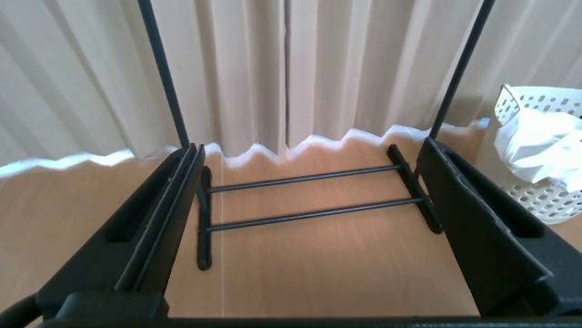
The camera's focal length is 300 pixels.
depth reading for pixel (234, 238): 95.5 centimetres
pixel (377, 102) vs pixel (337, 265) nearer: pixel (337, 265)
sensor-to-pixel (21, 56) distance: 90.3 centimetres
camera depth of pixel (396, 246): 93.0 centimetres
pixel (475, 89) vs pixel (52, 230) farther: pixel (475, 89)
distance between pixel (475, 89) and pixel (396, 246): 74.4 centimetres
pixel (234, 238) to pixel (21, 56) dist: 84.5 centimetres
